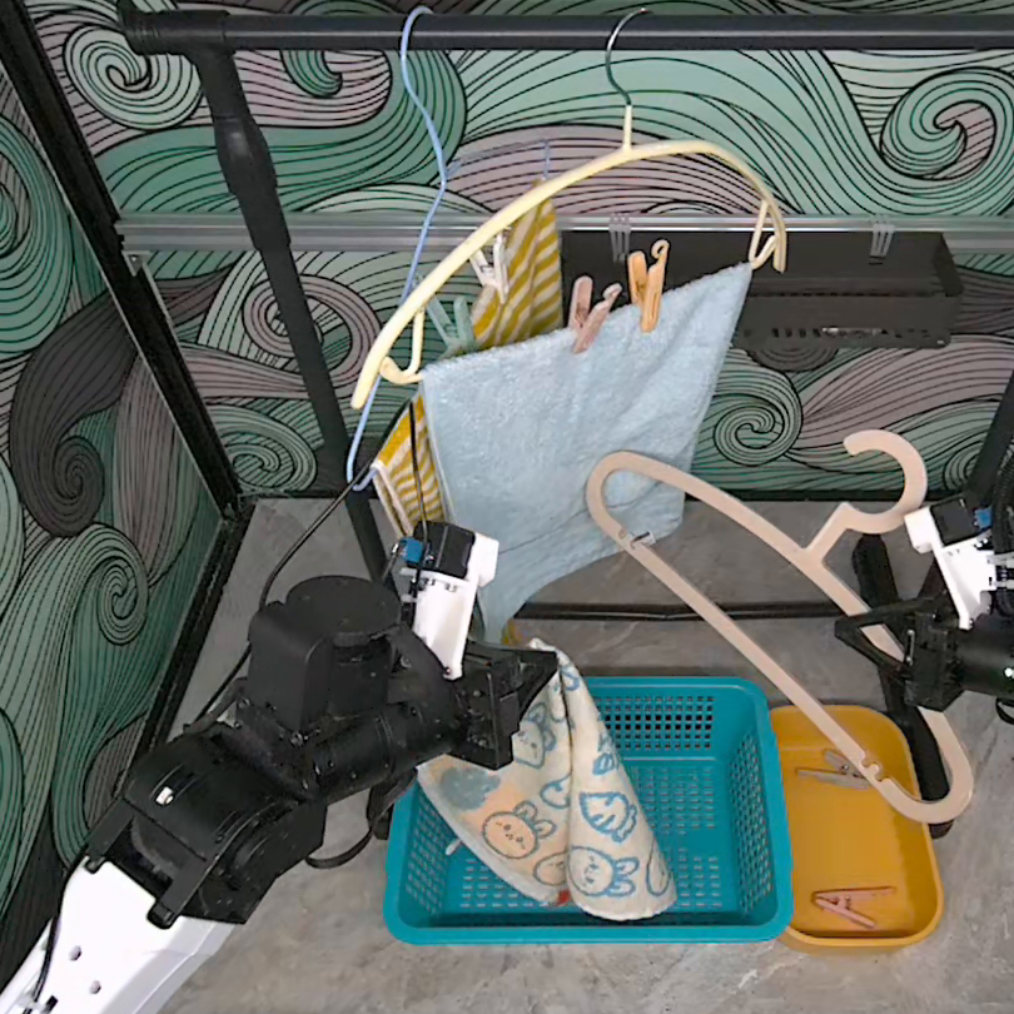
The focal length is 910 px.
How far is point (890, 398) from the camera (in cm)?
116.9
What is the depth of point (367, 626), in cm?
45.2
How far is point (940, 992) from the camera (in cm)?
83.3
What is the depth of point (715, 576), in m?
1.153
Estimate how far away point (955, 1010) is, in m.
0.821
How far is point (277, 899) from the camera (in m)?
0.891
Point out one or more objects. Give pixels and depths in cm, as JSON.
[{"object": "blue wire hanger", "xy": [401, 308], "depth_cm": 55.3}]
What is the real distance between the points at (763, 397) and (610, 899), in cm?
68.9
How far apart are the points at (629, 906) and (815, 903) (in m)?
0.228
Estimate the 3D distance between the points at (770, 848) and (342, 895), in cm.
42.0
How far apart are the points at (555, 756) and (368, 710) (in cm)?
23.1
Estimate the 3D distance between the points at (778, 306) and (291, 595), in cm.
48.1
